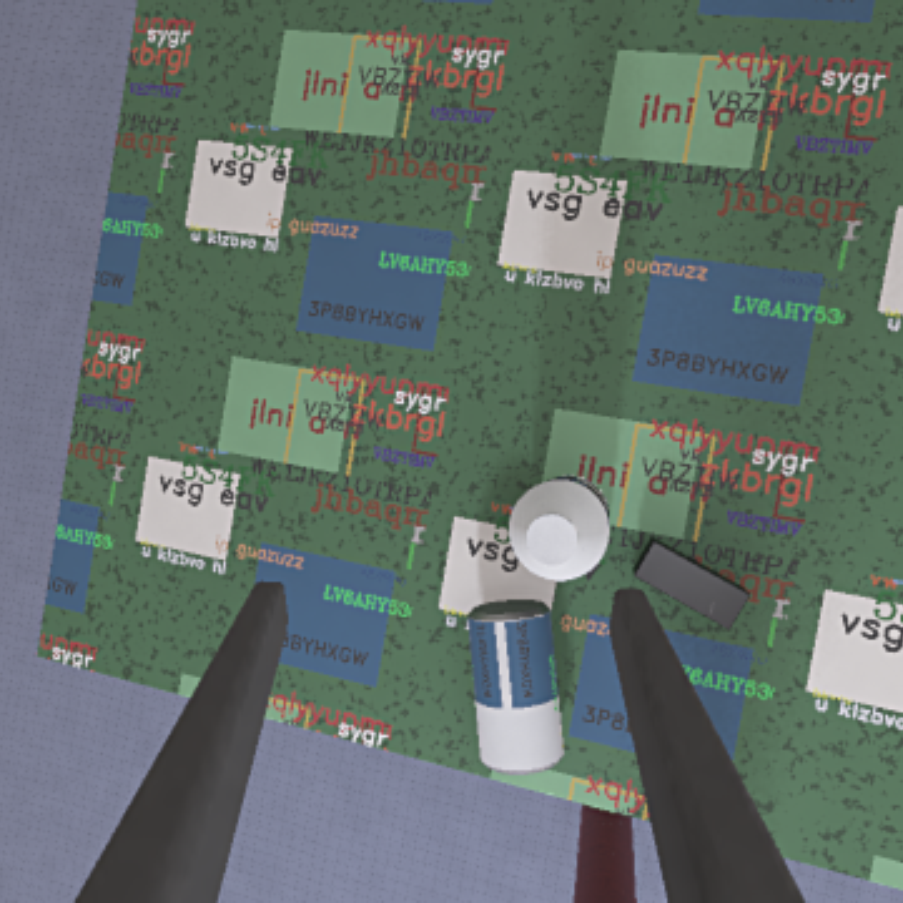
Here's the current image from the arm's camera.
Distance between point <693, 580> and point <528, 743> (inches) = 7
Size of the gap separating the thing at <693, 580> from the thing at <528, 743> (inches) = 3
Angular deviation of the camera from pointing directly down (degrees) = 12
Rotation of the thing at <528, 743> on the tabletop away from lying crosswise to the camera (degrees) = 85
